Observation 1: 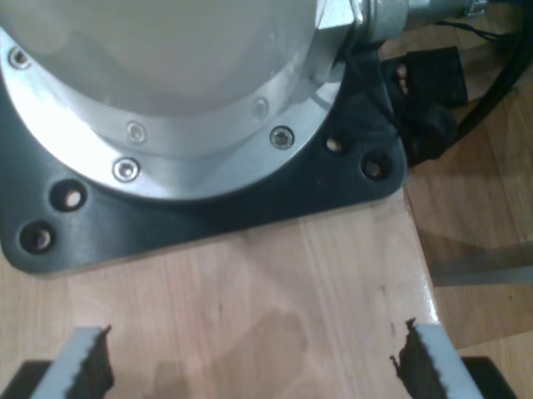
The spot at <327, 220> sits 8 in from the camera.
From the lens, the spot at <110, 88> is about 4 in away.
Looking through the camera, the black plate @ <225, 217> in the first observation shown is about 7 in away.
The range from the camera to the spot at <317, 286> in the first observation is 7 in.
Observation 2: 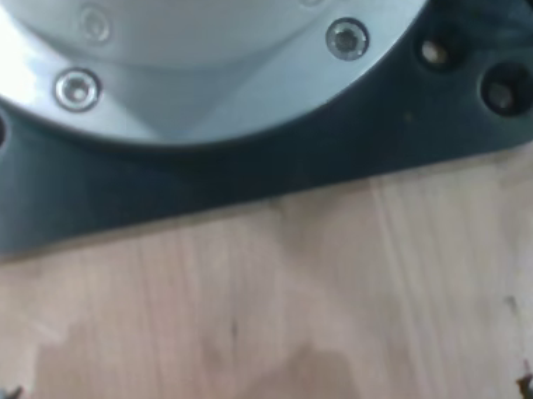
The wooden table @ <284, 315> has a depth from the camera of 7 in.
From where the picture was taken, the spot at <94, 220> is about 7 in away.
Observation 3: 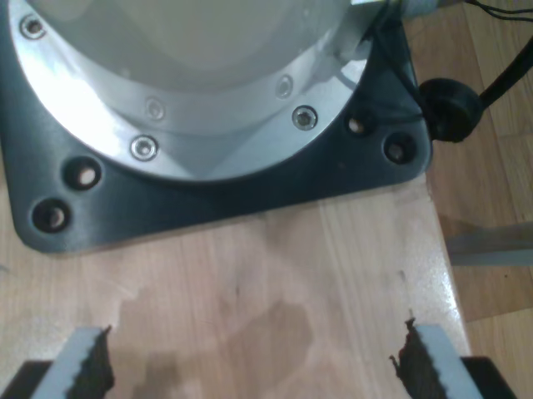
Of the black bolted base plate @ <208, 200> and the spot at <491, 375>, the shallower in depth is the spot at <491, 375>.
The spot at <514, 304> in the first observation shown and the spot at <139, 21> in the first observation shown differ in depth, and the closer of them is the spot at <139, 21> in the first observation shown.
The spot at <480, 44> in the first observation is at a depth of 43 in.
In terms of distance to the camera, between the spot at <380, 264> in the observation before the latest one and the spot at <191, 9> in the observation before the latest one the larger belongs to the spot at <380, 264> in the observation before the latest one.
